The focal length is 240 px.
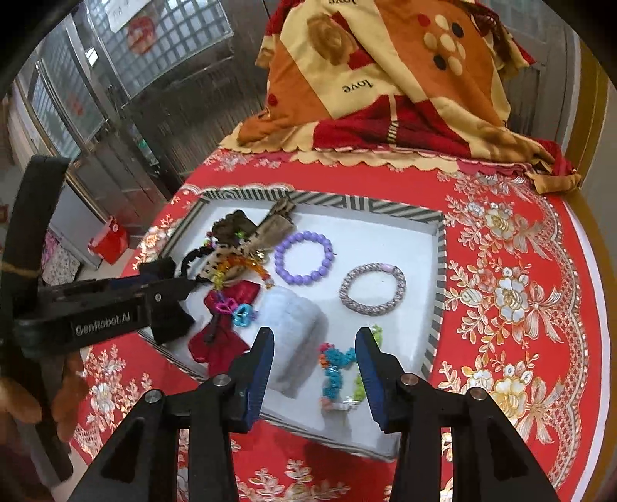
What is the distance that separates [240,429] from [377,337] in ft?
0.499

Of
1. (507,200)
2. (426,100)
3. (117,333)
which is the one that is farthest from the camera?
(426,100)

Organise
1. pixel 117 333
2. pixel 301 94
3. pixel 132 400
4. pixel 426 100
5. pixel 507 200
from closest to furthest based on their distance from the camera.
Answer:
pixel 117 333
pixel 132 400
pixel 507 200
pixel 426 100
pixel 301 94

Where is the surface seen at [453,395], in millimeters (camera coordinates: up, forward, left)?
(-45, 69, -53)

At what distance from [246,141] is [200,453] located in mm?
542

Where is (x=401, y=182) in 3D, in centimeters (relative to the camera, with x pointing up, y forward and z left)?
(13.0, 30.0, -12.7)

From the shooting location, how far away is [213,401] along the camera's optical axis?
2.62 inches

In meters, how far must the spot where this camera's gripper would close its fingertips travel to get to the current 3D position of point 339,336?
0.083

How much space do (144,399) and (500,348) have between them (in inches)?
10.22

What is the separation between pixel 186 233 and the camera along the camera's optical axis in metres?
0.311

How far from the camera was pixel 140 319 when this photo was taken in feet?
0.614

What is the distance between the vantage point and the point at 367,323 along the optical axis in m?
0.207

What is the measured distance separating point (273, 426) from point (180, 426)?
0.138 m

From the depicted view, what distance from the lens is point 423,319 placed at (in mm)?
195

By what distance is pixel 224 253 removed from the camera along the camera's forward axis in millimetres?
234

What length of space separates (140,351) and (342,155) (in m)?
0.421

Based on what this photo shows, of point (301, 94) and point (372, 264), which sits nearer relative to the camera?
point (372, 264)

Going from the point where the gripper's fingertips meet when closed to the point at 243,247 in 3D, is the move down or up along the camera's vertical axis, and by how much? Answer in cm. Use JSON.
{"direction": "up", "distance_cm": 6.6}

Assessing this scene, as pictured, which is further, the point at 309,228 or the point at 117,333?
the point at 309,228

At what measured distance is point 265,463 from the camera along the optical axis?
158 mm

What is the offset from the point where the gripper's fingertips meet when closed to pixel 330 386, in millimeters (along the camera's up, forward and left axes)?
(-56, 52, -15)

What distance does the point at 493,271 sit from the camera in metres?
0.203

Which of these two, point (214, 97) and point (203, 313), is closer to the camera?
point (203, 313)

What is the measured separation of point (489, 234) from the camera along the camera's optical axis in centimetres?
22.6

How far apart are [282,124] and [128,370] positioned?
0.507m

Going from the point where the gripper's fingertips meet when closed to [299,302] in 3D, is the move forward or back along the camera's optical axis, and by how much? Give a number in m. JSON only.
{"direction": "forward", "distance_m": 0.066}

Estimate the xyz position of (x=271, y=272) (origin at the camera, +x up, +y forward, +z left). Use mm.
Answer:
(2, 259, 44)
